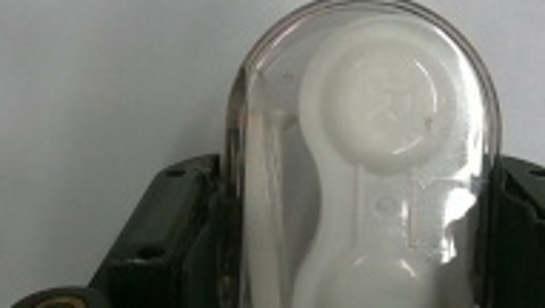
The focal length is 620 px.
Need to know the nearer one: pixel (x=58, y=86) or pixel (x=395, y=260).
Of pixel (x=58, y=86) and pixel (x=395, y=260), the lower depth value goes to pixel (x=395, y=260).
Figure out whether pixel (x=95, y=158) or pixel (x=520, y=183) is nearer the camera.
Of pixel (x=95, y=158) and pixel (x=520, y=183), the one nearer the lens is pixel (x=520, y=183).
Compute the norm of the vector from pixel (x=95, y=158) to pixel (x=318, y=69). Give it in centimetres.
The estimated distance from pixel (x=318, y=69) to pixel (x=95, y=158) is 8.3 cm.
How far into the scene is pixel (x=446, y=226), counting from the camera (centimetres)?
From the look of it, pixel (x=446, y=226) is 8.0 cm from the camera.
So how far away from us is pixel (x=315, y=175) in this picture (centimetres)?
Pixel (x=315, y=175) sits 7.8 cm from the camera.
